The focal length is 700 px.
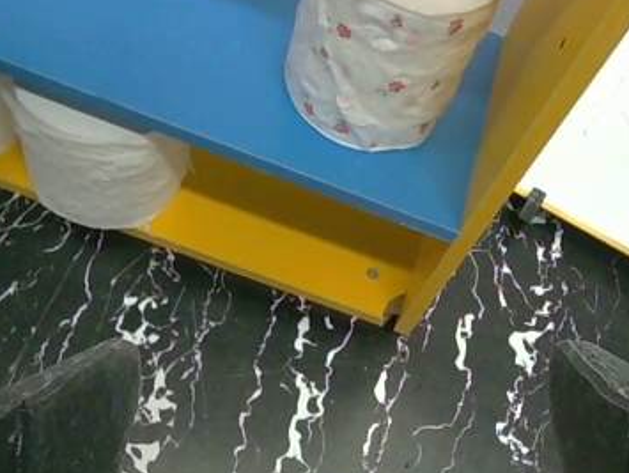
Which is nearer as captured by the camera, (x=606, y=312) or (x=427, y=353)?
(x=427, y=353)

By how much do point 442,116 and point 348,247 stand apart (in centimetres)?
14.0

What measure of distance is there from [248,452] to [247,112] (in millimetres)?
225

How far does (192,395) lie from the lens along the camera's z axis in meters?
0.49

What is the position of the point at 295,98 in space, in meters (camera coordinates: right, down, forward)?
(-0.011, -0.086, 0.446)

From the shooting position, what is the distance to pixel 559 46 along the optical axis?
34.0cm

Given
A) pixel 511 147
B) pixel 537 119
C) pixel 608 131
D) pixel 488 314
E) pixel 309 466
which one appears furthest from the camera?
pixel 608 131

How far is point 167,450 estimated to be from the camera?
464 millimetres

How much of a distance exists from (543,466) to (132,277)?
0.34 metres

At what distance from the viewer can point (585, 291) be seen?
0.60 metres

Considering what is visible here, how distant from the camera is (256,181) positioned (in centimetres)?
57.6

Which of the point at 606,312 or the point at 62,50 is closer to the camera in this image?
the point at 62,50

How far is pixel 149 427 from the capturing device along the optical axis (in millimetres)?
470

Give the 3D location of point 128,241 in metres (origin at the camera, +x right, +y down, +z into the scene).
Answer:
(-0.139, 0.005, 0.542)

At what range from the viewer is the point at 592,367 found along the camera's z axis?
117mm

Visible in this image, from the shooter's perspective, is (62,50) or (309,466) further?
(309,466)

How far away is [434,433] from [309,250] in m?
0.17

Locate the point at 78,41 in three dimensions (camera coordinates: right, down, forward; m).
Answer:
(-0.143, -0.119, 0.447)

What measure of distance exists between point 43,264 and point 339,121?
0.25 meters

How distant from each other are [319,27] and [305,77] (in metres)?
0.04

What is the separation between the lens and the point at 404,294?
547mm

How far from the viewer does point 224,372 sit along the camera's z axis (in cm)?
49.9

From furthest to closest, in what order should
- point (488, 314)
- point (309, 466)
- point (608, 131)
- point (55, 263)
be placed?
point (608, 131) > point (488, 314) > point (55, 263) > point (309, 466)
